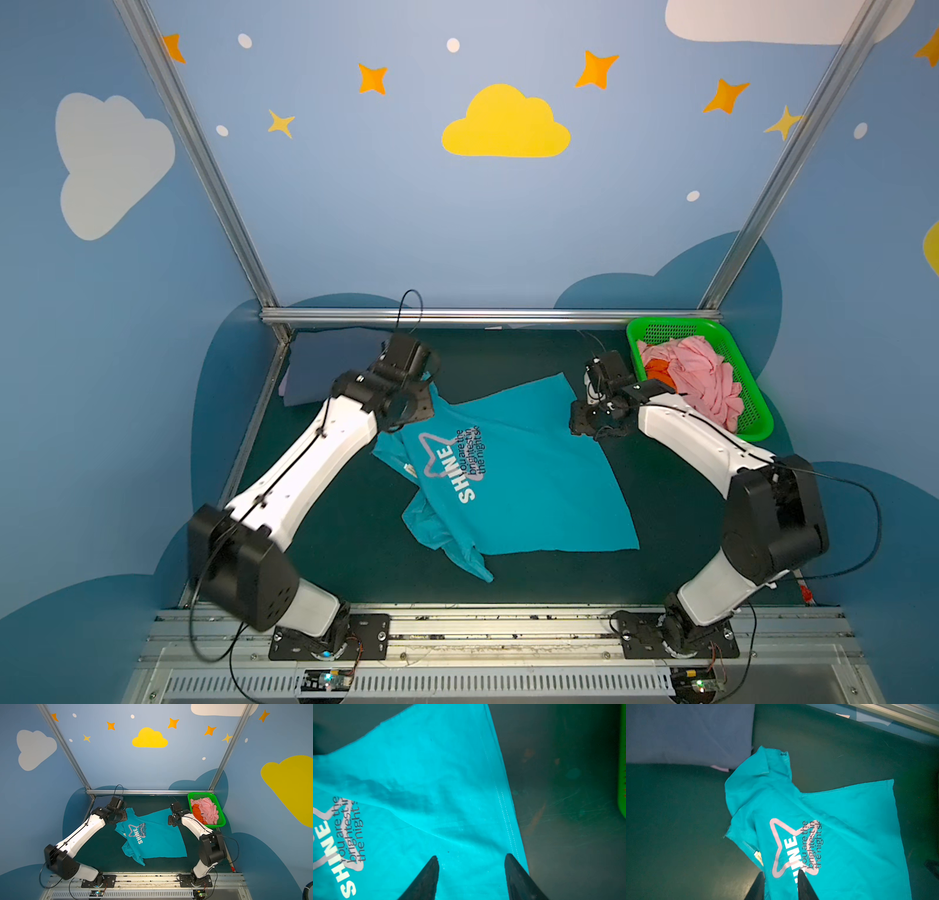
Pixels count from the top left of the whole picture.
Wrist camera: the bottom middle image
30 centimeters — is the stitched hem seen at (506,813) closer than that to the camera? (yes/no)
yes
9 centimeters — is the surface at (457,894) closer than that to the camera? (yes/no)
no
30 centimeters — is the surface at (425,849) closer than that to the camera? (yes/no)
yes
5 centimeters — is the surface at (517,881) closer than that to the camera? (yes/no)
no
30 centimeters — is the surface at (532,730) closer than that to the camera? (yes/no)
yes
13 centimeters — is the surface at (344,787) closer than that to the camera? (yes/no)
no
